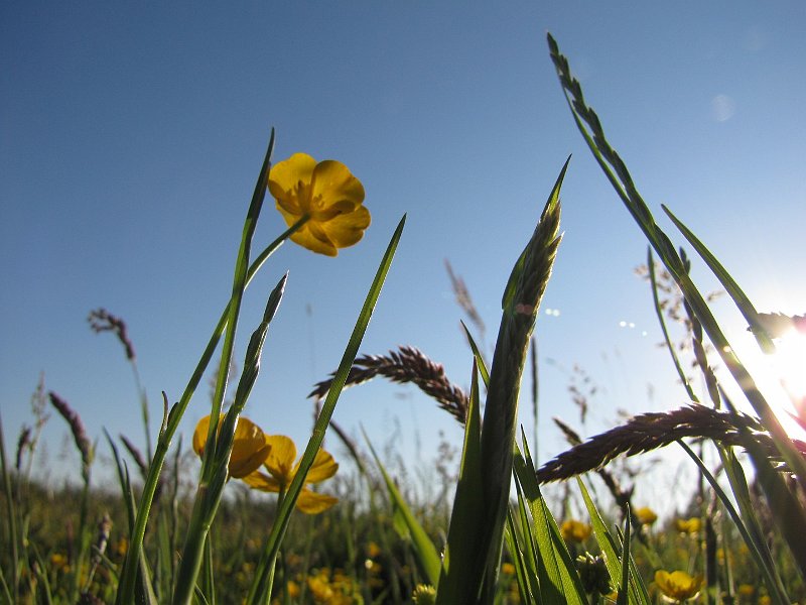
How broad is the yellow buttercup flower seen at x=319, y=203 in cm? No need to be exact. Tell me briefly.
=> Close to 2 centimetres.
